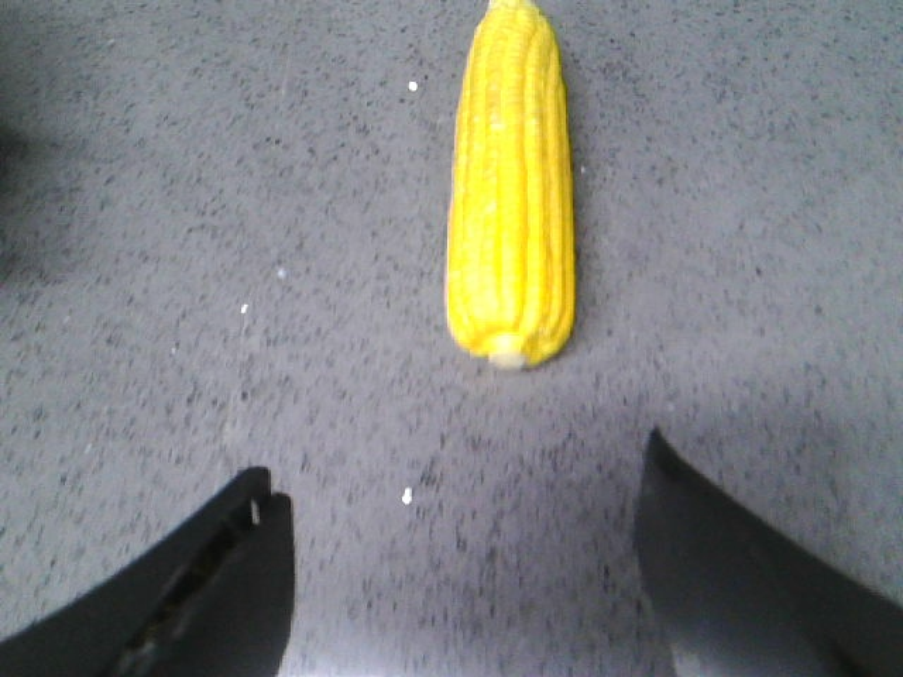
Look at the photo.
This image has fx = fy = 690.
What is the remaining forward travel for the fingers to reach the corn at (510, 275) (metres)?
0.139 metres ahead.
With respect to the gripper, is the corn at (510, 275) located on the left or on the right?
Right, that's it.
